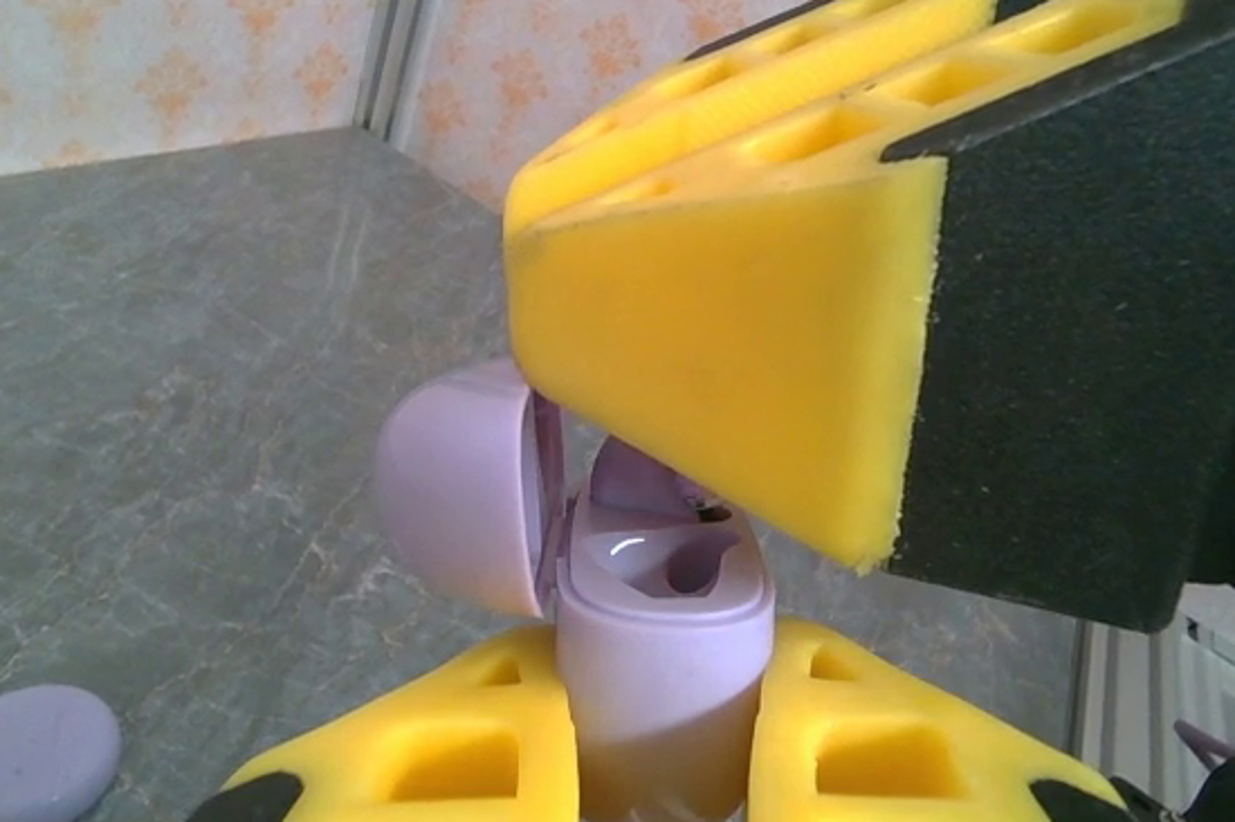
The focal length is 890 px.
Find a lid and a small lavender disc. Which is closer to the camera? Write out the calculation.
Lid: pixel (468, 452), depth ≈ 8.1 cm
Small lavender disc: pixel (28, 764), depth ≈ 27.8 cm
Depths: 8.1 < 27.8
Closer: lid
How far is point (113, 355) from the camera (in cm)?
45.8
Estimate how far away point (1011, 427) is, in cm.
7.1
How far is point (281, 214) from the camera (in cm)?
62.7
